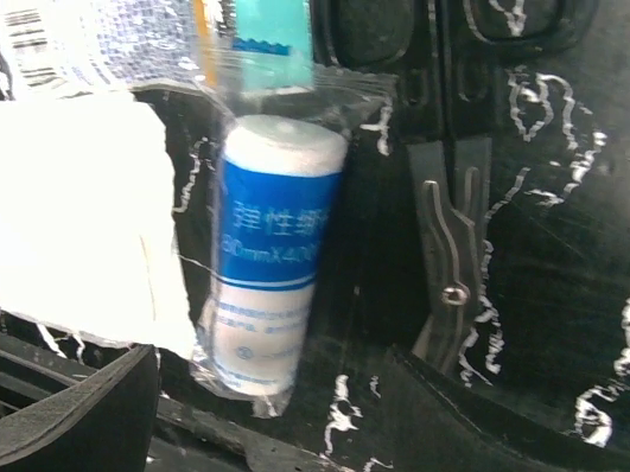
<question>Seen from the camera, does reaching the silvery packet at 91,36 from its right put the hand between the bandage roll and the silvery packet at 91,36?</question>
<answer>Yes.</answer>
<question>To widen the gap between the bandage roll and the silvery packet at 91,36 by nudging only the silvery packet at 91,36, which side of the silvery packet at 91,36 do you touch, right or left, in the camera's view?</question>
<answer>Right.</answer>
